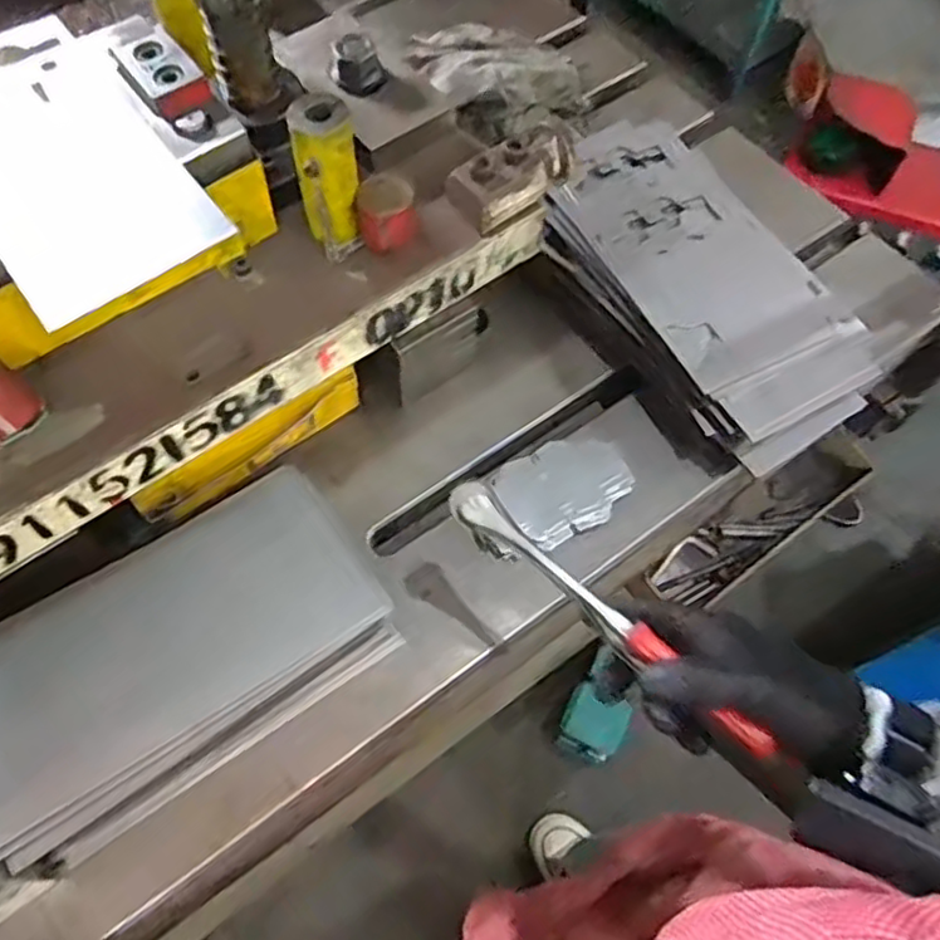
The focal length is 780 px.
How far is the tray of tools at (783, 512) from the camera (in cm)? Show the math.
Edges: (651, 593), (863, 451)
Actual size ≈ 28.9 cm
Size in pixels = √((863 - 651)² + (593 - 451)²) = 255 px
Distance = focal length × actual size / size in pixels = 780 × 28.9 / 255 = 88.4 cm
